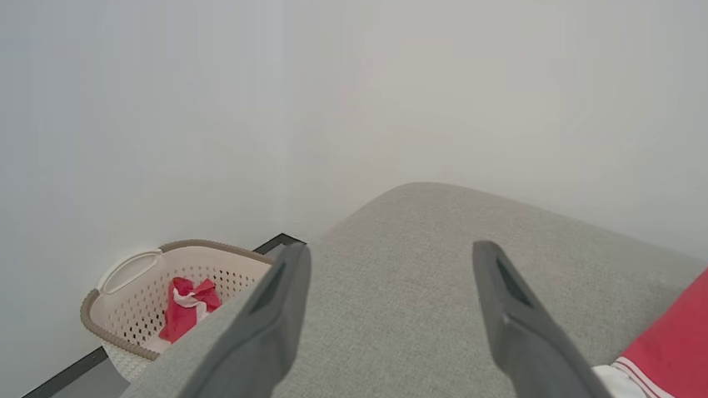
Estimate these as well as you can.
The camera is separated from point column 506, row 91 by 58 centimeters.
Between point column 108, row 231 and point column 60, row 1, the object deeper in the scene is point column 108, row 231.
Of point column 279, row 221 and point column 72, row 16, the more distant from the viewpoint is point column 279, row 221.
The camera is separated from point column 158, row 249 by 72 centimeters.
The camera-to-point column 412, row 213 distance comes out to 46 centimeters.
